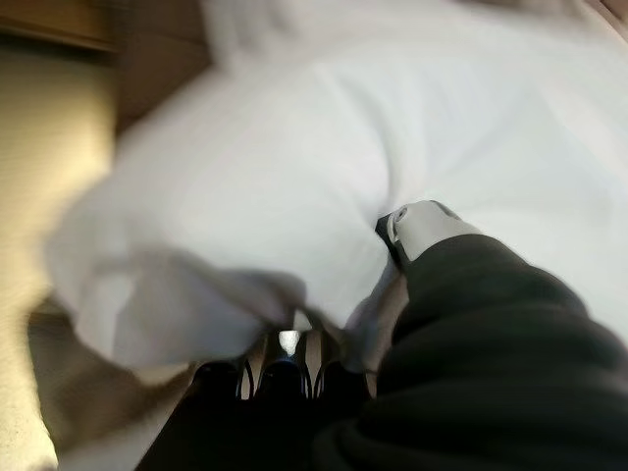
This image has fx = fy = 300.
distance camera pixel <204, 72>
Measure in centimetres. I'd say 47.4 cm.
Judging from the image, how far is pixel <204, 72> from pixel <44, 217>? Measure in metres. My estimate is 0.328 m.
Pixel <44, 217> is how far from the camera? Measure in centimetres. Roughly 45.2 cm from the viewpoint.
